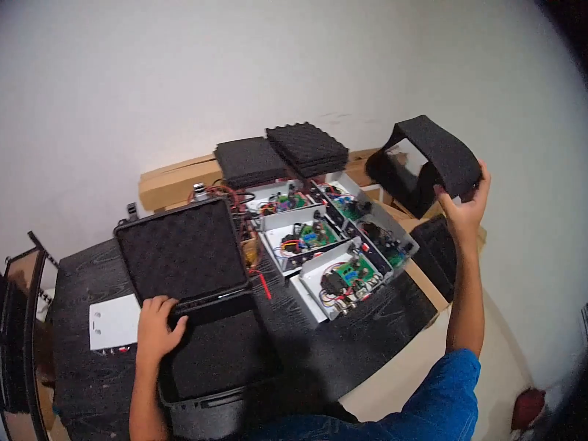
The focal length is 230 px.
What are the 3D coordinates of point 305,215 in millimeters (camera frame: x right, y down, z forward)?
(35, -15, 670)

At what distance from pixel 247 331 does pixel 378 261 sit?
40.2cm

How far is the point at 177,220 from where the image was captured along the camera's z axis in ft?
1.43

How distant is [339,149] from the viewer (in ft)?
2.47

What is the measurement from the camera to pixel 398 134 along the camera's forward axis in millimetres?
364

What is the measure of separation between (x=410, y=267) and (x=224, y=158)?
0.74 metres

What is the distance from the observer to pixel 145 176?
2.962ft

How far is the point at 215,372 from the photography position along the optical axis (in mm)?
418

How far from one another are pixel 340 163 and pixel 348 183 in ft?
0.29

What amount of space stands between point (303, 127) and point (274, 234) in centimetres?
44.3

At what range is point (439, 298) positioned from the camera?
24.03 inches

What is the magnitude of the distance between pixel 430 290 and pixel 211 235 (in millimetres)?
689

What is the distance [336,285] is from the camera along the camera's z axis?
1.778 feet

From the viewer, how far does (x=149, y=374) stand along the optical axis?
0.30 m

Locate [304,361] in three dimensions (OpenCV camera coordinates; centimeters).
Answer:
(3.6, 35.2, 48.6)

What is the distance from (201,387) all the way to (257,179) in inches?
24.56

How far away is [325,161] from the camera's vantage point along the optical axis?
0.74m

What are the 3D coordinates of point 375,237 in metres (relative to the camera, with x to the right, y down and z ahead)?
(0.255, 0.052, 0.670)
